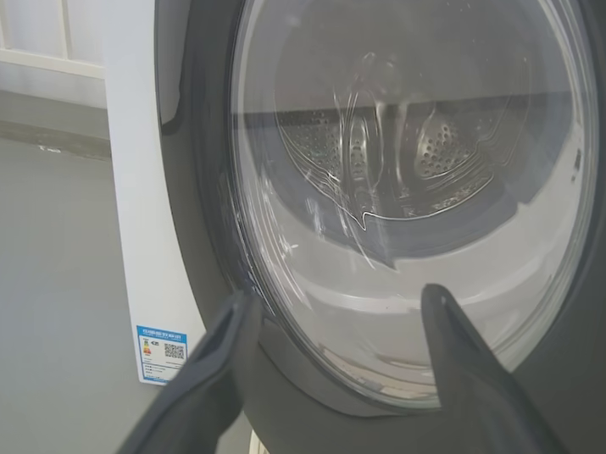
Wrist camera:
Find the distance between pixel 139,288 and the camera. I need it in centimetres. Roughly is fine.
55 centimetres
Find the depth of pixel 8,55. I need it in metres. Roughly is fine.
1.24 metres
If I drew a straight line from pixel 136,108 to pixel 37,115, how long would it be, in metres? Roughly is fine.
1.10 metres
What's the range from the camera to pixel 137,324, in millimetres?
578 millimetres
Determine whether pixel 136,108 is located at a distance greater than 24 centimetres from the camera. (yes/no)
yes
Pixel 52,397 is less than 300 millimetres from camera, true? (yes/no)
no
